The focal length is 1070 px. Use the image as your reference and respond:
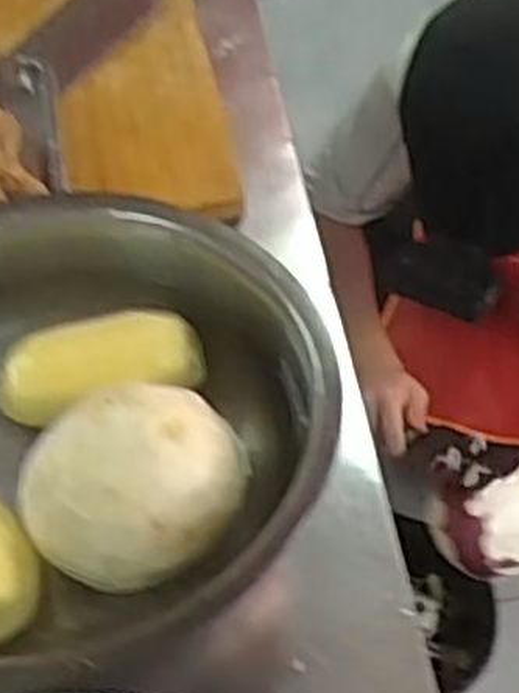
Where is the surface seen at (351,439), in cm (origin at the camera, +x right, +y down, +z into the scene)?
(6.1, 6.3, 71.4)

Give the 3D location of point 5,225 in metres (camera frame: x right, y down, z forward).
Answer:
(-0.170, -0.080, 0.734)

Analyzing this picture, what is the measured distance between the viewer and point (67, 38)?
3.857ft

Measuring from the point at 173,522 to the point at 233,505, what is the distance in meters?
0.041

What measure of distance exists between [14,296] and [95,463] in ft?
0.675

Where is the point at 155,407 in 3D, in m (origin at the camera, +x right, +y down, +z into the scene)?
(-0.059, 0.035, 0.609)

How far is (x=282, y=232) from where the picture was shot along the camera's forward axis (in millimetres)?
930

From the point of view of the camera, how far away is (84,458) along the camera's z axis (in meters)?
0.603

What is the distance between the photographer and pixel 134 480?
23.15 inches

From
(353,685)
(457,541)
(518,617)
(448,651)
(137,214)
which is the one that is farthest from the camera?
(518,617)

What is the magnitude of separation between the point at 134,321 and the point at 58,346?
0.053 m

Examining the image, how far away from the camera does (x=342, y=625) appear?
640 mm

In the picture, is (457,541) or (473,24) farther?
(457,541)

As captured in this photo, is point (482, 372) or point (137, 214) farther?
point (482, 372)

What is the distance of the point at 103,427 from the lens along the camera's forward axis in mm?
611

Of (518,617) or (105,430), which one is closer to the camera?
(105,430)

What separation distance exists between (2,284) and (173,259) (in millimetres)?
118

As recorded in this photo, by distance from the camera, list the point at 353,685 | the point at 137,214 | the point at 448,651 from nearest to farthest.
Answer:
the point at 353,685, the point at 137,214, the point at 448,651

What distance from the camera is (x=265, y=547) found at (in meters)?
0.566

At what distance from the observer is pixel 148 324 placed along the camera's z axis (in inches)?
28.16

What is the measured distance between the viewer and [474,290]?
0.956 meters

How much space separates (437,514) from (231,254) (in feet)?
1.563

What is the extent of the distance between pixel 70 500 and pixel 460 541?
56.4 centimetres
